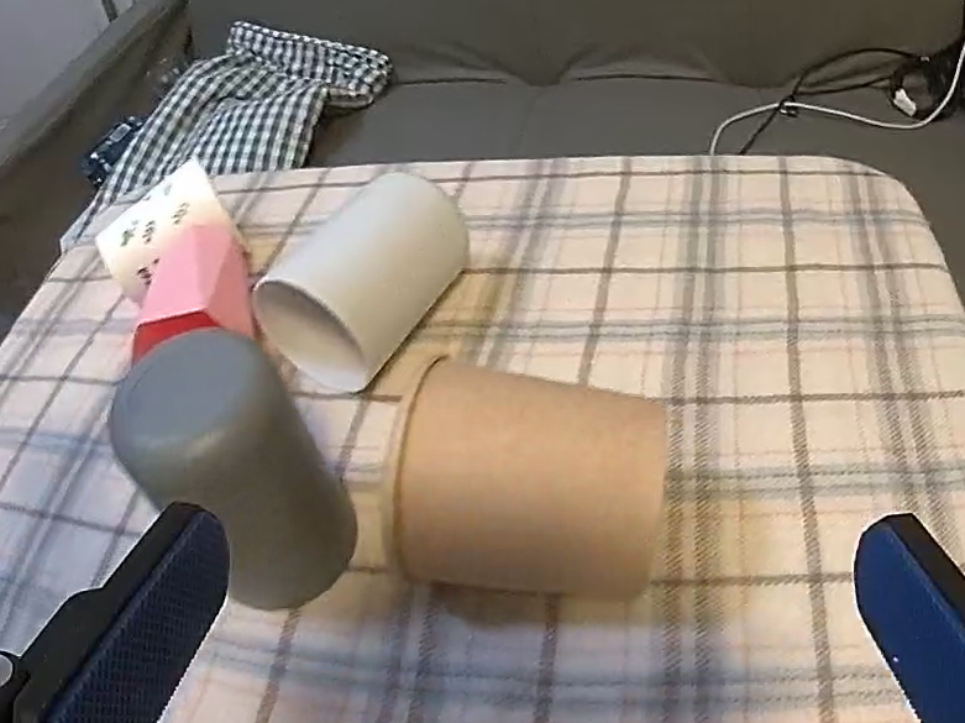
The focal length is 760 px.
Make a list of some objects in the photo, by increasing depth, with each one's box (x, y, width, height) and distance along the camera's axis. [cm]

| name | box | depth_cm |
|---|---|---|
| gray cup | [109, 330, 248, 279] | 22.4 |
| brown paper cup | [386, 358, 281, 241] | 23.1 |
| white paper cup | [253, 172, 215, 221] | 32.2 |
| pink box | [133, 225, 123, 136] | 34.8 |
| white paper cup | [96, 162, 136, 142] | 39.6 |
| checkered cloth | [69, 21, 323, 216] | 89.2 |

